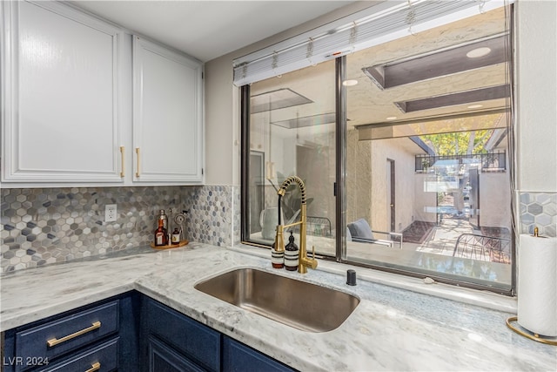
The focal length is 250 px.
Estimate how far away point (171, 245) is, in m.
1.902
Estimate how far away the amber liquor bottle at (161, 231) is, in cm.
190.8
